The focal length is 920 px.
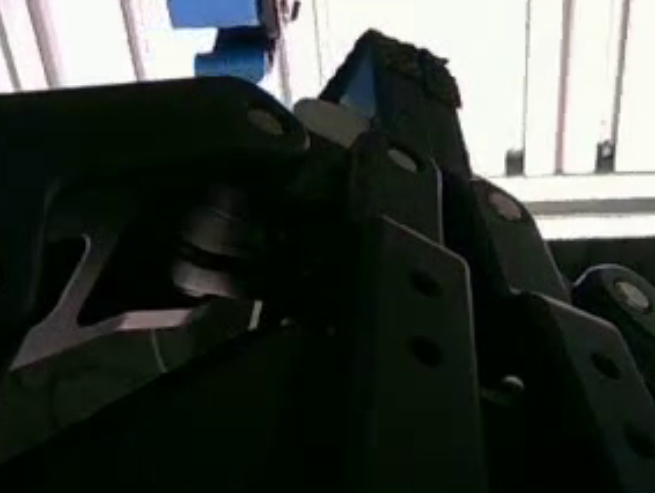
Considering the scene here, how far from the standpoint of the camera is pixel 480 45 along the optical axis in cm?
37.8

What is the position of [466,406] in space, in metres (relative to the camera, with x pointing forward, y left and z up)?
(0.081, -0.012, -0.014)

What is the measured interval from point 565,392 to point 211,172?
44 mm

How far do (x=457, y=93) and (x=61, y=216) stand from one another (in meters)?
0.086

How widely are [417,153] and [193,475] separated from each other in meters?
0.065

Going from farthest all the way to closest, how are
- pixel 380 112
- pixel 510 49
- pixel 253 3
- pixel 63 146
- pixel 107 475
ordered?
pixel 510 49 > pixel 253 3 > pixel 380 112 > pixel 63 146 > pixel 107 475

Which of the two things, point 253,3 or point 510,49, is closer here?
point 253,3

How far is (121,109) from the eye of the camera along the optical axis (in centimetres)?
9.9

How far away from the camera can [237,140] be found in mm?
104

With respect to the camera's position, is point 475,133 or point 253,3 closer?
point 253,3

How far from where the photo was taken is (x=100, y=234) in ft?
0.320

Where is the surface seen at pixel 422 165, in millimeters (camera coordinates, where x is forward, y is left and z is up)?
(124, -13, 11)

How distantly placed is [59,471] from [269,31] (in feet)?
0.511

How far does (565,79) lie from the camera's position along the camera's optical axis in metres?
0.388

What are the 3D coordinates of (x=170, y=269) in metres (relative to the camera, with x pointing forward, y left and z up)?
(0.109, 0.018, -0.003)

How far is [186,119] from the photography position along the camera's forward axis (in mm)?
103

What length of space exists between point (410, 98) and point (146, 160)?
62 millimetres

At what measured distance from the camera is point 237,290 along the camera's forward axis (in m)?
0.111

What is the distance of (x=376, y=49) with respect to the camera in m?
0.156

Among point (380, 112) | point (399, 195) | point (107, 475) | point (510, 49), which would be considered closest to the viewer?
point (107, 475)

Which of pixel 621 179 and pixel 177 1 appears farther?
pixel 621 179

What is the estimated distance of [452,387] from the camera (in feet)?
0.269
